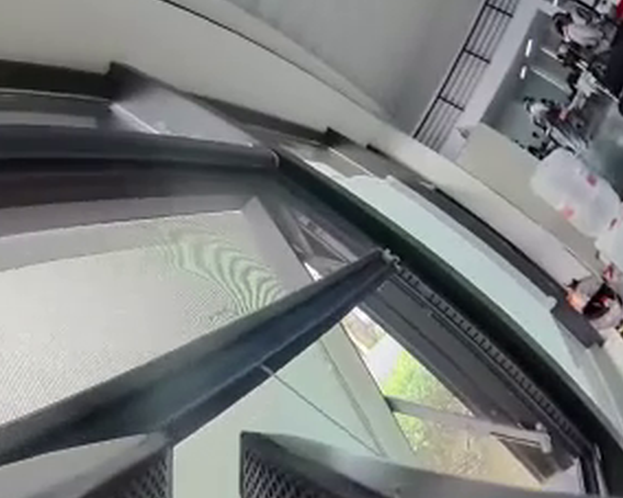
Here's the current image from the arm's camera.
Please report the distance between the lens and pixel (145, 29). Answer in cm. 94
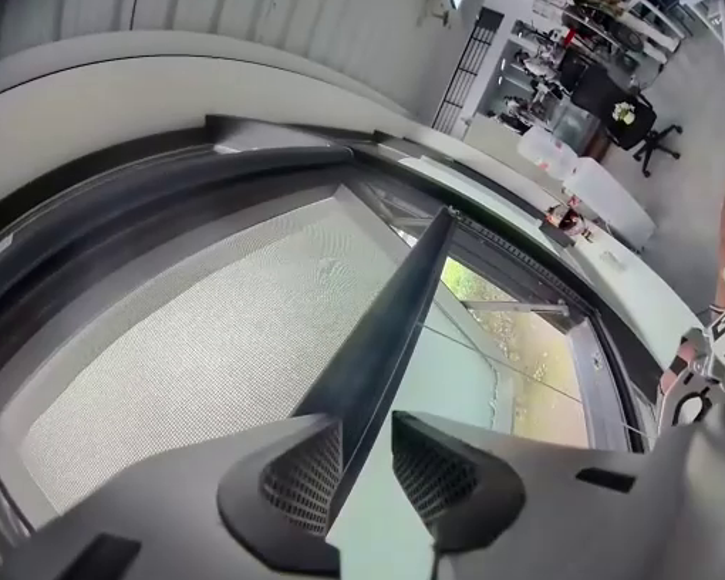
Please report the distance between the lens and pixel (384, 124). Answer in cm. 208
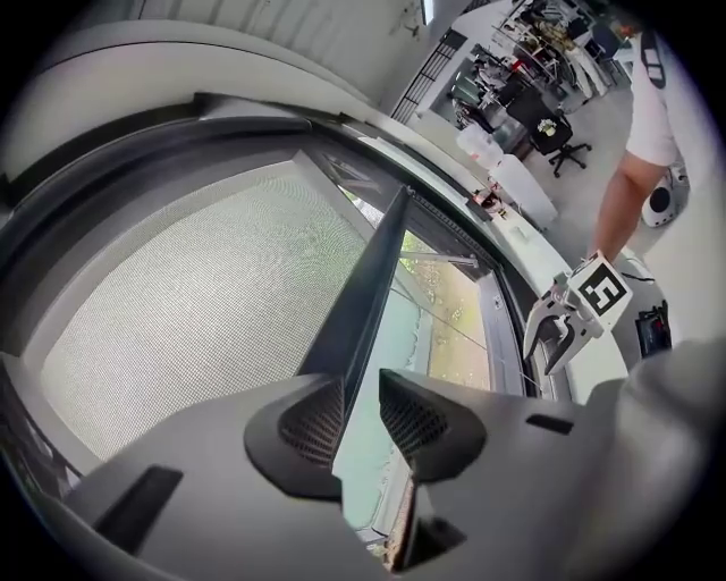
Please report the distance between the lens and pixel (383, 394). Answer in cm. 10
